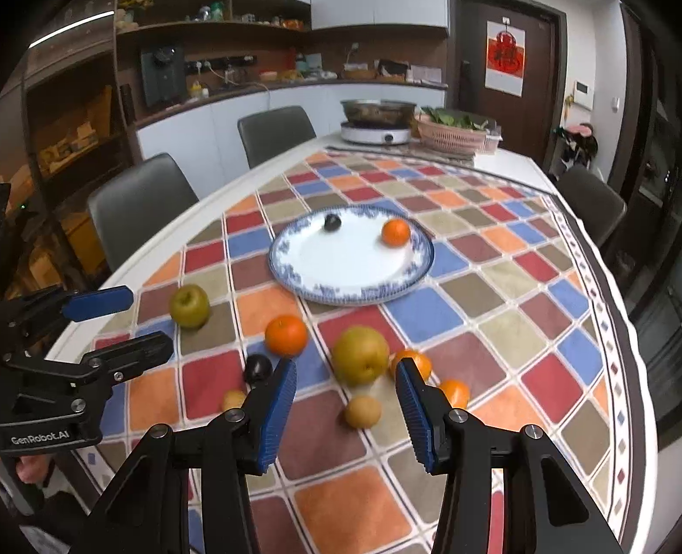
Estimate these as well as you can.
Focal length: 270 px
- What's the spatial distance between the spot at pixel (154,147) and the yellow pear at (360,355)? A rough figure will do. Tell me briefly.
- Best guess: 107 cm.
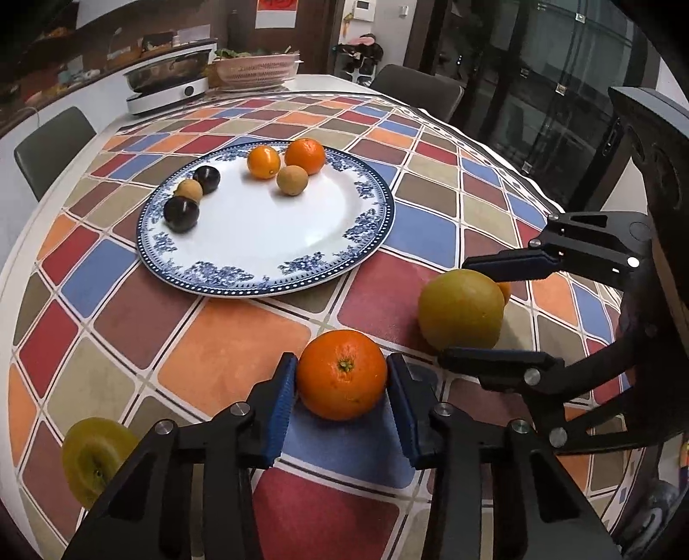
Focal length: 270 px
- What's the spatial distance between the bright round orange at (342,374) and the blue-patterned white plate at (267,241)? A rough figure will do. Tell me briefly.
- Best guess: 12 cm.
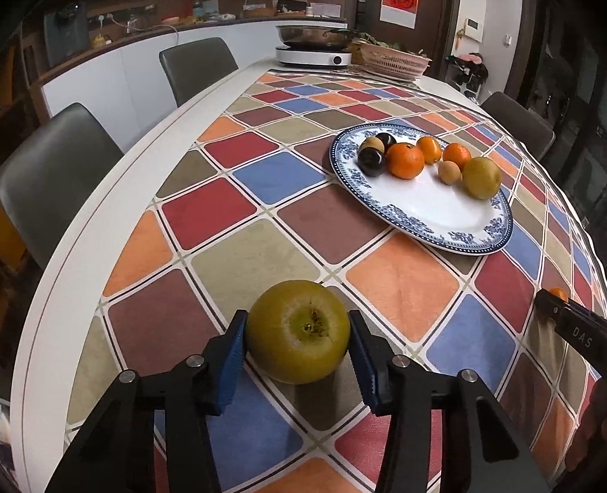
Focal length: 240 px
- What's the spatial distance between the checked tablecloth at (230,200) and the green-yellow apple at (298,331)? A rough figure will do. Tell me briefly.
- Best guess: 14 cm.
